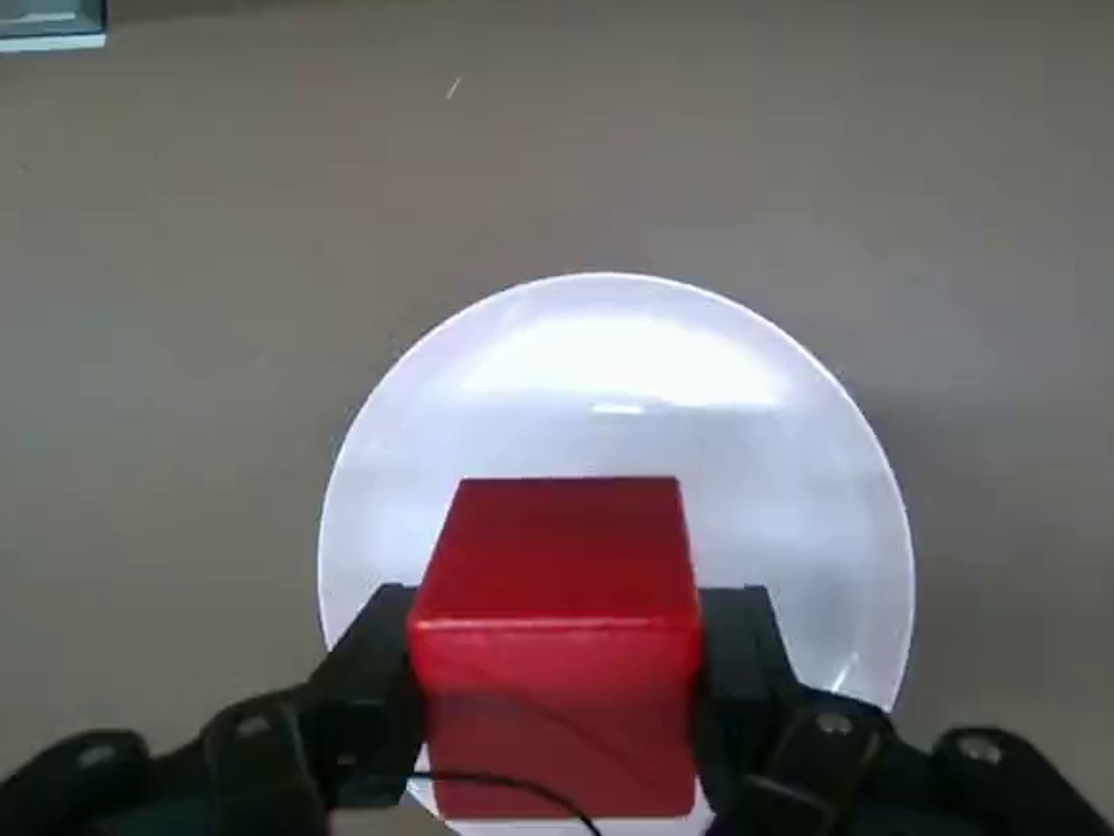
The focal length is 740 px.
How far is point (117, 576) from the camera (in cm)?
26.7
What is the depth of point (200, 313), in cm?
26.5
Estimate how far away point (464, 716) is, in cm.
12.0
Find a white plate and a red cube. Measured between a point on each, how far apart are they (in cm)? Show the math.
White plate: at (614, 367), depth ≈ 23.7 cm
Red cube: at (557, 645), depth ≈ 11.5 cm
Gap across the image ≈ 4.6 cm
Depth gap = 23.7 - 11.5 = 12.2 cm
Total distance = sqrt(gap across the image^2 + depth gap^2) = sqrt(4.6^2 + 12.2^2) = 13.0 cm
